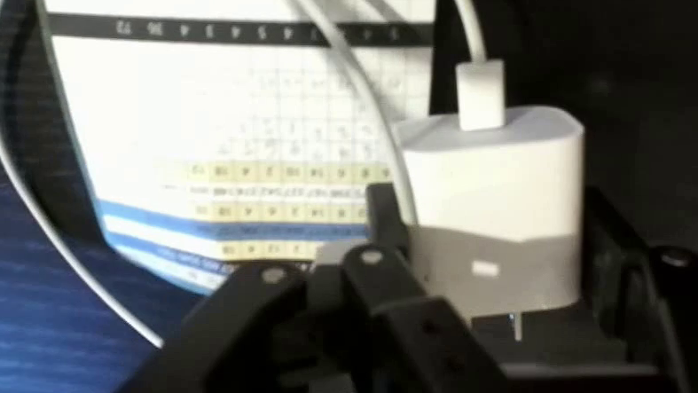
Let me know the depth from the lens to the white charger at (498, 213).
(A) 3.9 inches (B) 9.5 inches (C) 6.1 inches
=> (C)
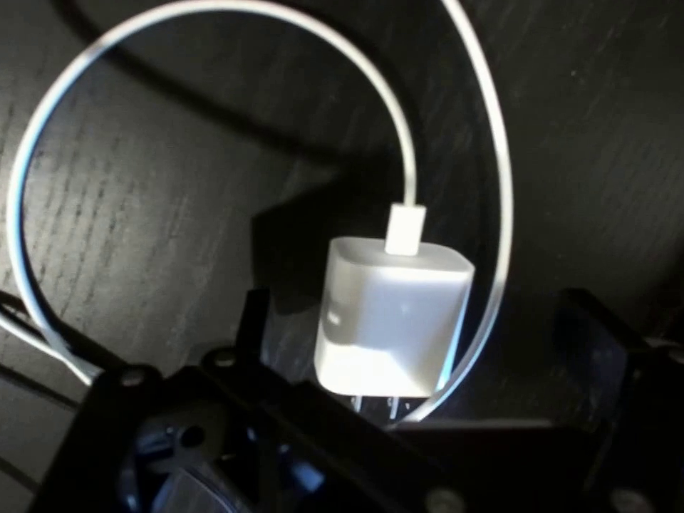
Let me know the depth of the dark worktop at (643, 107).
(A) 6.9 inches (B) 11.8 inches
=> (A)
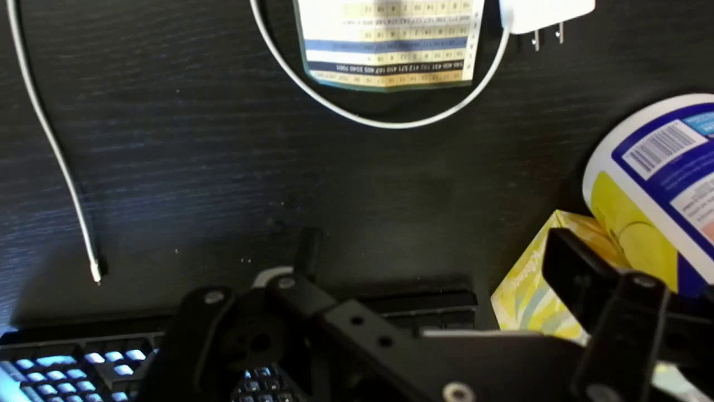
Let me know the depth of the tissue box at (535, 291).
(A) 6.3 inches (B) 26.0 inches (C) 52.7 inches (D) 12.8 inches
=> (D)
